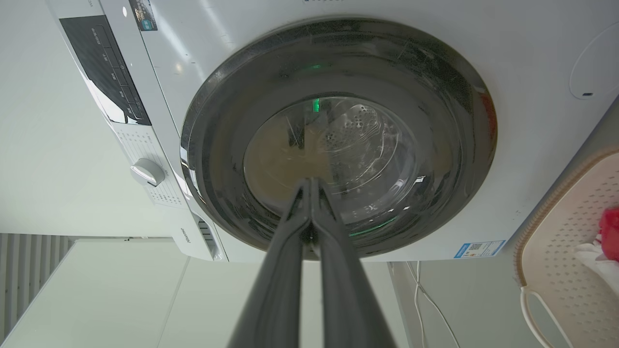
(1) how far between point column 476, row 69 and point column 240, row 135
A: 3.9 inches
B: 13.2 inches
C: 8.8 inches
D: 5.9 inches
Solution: B
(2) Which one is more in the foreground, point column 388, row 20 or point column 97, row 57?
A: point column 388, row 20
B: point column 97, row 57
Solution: A
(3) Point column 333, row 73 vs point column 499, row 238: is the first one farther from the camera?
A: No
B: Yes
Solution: A
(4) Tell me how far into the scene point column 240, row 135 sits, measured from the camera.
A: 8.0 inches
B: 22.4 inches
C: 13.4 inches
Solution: C
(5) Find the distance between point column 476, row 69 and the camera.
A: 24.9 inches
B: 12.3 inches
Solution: B
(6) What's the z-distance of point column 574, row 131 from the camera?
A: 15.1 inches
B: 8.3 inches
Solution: A
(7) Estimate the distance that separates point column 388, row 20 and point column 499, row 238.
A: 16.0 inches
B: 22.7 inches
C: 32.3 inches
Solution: B
